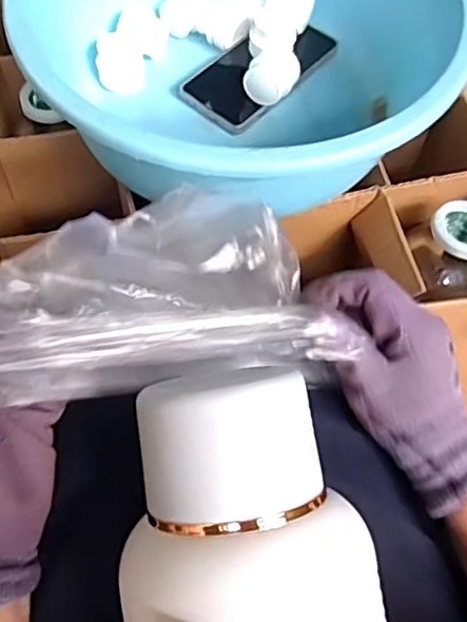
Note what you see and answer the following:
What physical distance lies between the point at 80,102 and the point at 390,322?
0.25m

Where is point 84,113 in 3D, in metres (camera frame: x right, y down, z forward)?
(-0.099, -0.132, 0.416)

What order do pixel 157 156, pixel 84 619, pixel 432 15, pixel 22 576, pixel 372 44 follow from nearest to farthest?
pixel 22 576 < pixel 84 619 < pixel 157 156 < pixel 432 15 < pixel 372 44

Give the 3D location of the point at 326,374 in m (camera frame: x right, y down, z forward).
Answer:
(0.057, 0.039, 0.396)

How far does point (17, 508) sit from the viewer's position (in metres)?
0.30

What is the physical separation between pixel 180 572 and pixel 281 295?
16.6 cm

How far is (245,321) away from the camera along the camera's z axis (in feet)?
1.13

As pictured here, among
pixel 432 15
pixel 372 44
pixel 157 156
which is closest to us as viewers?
pixel 157 156

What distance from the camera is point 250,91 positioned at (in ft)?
1.89

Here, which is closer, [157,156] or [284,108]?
[157,156]

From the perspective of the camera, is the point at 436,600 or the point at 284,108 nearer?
the point at 436,600

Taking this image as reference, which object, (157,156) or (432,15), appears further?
(432,15)

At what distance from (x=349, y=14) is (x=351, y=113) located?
0.339ft

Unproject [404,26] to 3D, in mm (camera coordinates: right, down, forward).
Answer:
(152, -254, 566)

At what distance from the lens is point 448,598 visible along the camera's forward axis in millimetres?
379

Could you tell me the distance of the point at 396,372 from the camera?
36.3cm

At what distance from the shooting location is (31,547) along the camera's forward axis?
0.31 meters

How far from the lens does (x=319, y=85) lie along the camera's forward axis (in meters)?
0.61

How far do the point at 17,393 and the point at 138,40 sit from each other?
0.42 metres

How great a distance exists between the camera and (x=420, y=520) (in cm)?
38.6

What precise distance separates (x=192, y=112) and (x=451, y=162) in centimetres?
26.4

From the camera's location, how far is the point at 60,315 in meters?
0.32

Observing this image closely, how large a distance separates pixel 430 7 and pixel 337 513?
433 mm
